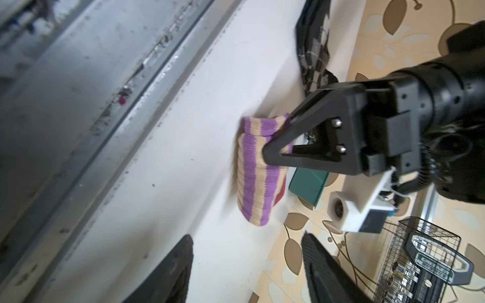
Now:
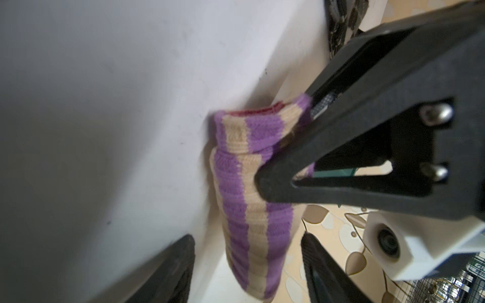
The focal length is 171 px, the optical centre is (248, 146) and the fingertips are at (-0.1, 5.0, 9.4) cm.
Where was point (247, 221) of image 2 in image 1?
[255, 173]
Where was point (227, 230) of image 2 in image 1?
[242, 183]
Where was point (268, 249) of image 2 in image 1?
[265, 190]
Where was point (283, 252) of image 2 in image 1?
[272, 194]
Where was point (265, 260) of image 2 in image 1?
[263, 197]
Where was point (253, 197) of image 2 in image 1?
[260, 161]
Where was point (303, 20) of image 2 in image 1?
[284, 74]
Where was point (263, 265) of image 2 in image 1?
[261, 201]
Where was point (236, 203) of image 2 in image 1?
[251, 162]
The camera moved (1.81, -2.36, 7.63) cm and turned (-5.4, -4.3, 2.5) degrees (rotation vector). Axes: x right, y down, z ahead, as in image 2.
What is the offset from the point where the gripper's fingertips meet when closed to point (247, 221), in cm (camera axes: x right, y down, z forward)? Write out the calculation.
In image 1: (255, 173)
Lens distortion: small
With the camera's turn undone = (255, 173) rotated by (5.4, 4.3, -2.5) degrees = (269, 156)
Disparity in y = 156 − 221 = -65 px
Pixels from centre = 156 − 146 = 10 px
Depth = (focal length × move down − pixels from centre × move ahead) / disparity = (171 × (-2.36) − 10 × 7.63) / (-65) = (-403.56 − 76.3) / (-65) = -479.86 / (-65) = 7.4 cm
Right of the camera ≈ 0.0 cm
Down from the camera ≈ 3.0 cm
From the fingertips = (right, down, depth) − fingertips = (0.0, 3.0, 7.4) − (-0.1, 5.0, 9.4) = (0.1, -2.0, -2.0) cm
Between the fingers? no
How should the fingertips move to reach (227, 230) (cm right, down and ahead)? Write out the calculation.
In image 1: (242, 183)
Lens distortion: small
With the camera's turn undone = (242, 183) rotated by (5.4, 4.3, -2.5) degrees = (256, 166)
Disparity in y = 166 − 230 = -64 px
Pixels from centre = 166 − 146 = 20 px
Depth = (focal length × move down − pixels from centre × move ahead) / disparity = (171 × (-2.36) − 20 × 7.63) / (-64) = (-403.56 − 152.6) / (-64) = -556.16 / (-64) = 8.7 cm
Right of the camera ≈ -1.1 cm
Down from the camera ≈ 4.0 cm
From the fingertips = (right, down, depth) − fingertips = (-1.1, 4.0, 8.7) − (-0.1, 5.0, 9.4) = (-1.0, -1.0, -0.7) cm
Between the fingers? maybe
